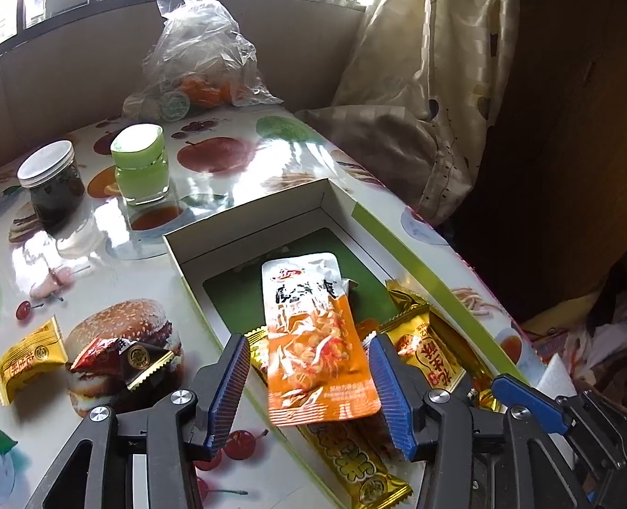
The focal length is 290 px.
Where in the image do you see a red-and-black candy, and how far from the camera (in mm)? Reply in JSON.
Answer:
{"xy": [121, 359], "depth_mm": 129}

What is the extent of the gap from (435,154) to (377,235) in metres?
0.45

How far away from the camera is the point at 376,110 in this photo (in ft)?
1.78

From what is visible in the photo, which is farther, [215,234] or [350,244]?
[350,244]

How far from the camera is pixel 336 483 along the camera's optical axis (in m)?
0.12

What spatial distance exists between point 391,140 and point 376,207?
342 mm

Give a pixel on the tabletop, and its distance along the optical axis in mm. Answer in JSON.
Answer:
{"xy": [89, 253], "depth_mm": 194}

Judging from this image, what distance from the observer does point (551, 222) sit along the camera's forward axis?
2.006 feet

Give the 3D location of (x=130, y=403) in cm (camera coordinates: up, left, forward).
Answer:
(-9.0, 11.2, 13.3)

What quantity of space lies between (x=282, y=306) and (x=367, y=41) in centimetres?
64.3

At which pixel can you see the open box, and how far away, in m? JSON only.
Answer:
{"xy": [359, 216], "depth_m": 0.235}

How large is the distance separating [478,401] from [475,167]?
559 mm

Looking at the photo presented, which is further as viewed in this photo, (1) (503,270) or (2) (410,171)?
(1) (503,270)

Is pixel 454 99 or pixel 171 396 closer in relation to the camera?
pixel 171 396

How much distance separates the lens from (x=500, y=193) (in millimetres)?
720

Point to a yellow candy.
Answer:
(30, 361)

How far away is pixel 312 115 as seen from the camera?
59.7cm

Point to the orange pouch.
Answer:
(316, 338)

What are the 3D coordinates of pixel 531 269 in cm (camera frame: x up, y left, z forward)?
(-3.9, -67.4, 70.6)

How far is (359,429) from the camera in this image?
13.2cm

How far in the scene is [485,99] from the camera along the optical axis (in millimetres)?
461

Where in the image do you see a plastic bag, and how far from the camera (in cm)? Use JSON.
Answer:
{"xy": [201, 65], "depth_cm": 31.2}

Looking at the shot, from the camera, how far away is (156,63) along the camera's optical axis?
29.2 cm
